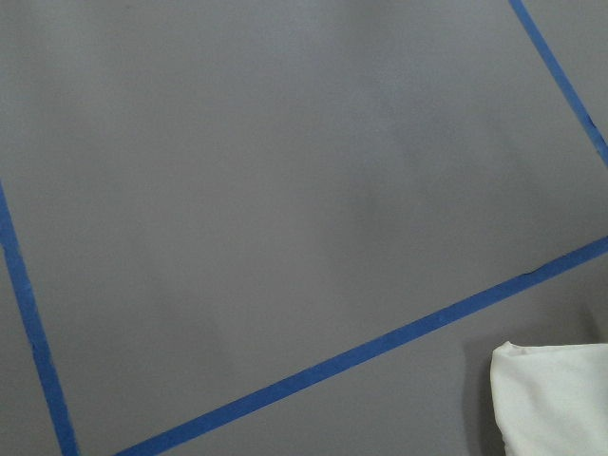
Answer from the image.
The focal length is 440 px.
Input: What depth would a depth sensor at the camera report for pixel (x=313, y=325)? Roughly is fine. Reply in plain English.
Output: The distance between the lens and pixel (x=313, y=325) is 28 centimetres.
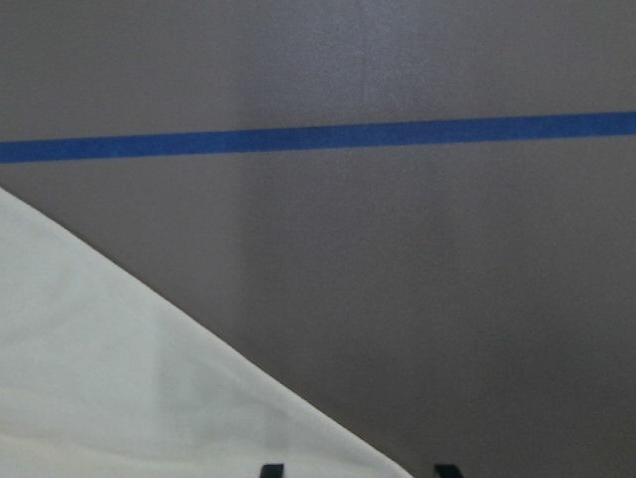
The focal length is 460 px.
Input: What depth would a depth sensor at the camera report for pixel (x=28, y=226)? Roughly is fine. Reply in plain English.
Output: The distance between the lens and pixel (x=28, y=226) is 20 centimetres.
